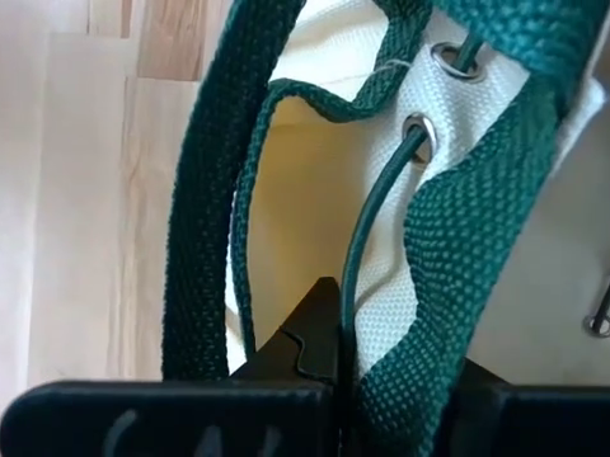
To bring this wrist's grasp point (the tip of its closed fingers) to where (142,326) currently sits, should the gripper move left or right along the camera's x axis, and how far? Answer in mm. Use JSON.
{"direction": "left", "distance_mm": 106}

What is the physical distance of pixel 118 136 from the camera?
24.2 centimetres

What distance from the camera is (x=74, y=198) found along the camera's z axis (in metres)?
0.242

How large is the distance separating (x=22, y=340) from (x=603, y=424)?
289 mm

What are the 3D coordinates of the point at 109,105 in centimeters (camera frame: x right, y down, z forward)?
(-11.6, -7.3, 24.2)

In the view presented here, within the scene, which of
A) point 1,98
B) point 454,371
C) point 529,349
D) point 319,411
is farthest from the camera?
point 1,98

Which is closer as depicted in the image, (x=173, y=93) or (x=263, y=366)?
(x=263, y=366)

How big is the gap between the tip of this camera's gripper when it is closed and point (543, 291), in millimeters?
150

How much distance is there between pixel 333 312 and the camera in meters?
0.084

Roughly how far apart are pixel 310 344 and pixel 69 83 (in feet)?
0.807

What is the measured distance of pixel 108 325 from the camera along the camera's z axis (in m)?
0.244

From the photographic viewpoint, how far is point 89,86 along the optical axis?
0.241m

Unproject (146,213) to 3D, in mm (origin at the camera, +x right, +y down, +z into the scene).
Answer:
(-94, -9, 244)

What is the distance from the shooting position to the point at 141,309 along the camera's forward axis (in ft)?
0.801

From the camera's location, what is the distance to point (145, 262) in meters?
0.244

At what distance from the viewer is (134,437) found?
3.5cm

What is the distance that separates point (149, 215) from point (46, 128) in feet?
0.261

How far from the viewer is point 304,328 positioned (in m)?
0.075

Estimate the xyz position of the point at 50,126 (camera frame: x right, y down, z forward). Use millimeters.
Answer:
(-151, -61, 241)

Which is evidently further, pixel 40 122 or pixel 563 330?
pixel 40 122

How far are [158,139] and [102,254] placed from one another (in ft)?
0.252

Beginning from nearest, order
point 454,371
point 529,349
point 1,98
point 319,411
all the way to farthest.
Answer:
point 319,411
point 454,371
point 529,349
point 1,98

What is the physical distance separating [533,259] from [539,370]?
0.058 metres

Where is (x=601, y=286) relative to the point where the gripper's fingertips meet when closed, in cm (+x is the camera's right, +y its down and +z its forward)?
(14.3, 0.9, 10.0)

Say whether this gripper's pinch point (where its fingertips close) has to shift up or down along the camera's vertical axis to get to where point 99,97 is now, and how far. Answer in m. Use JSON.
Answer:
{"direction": "up", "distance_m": 0.098}

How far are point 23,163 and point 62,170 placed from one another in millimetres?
24

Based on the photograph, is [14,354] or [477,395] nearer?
[477,395]
